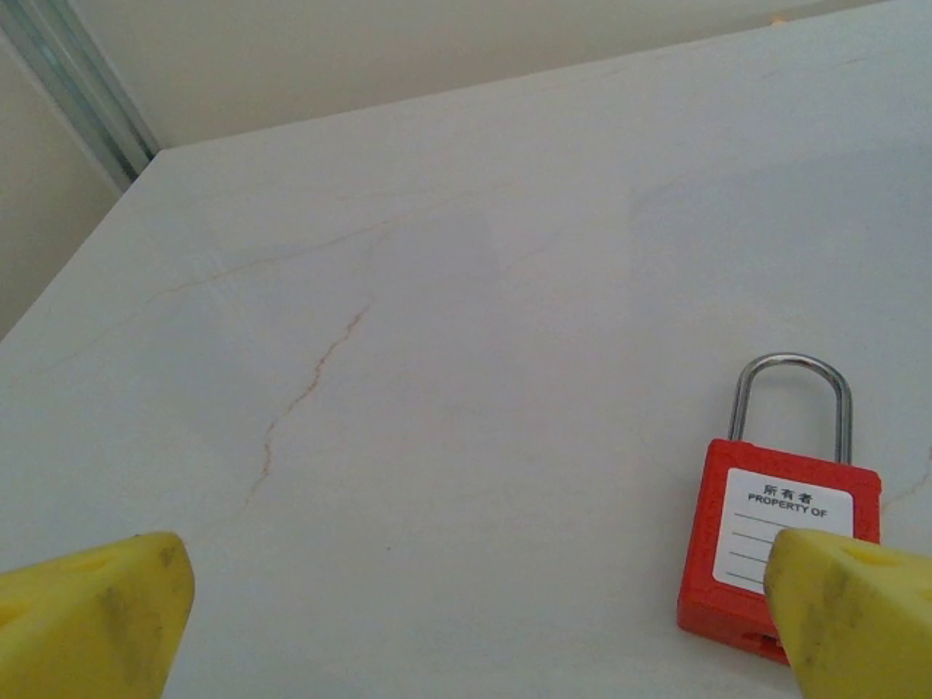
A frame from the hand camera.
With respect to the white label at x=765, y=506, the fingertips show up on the left side of the frame.
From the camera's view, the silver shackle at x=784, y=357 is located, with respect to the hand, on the right.
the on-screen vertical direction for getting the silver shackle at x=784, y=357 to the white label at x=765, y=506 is down
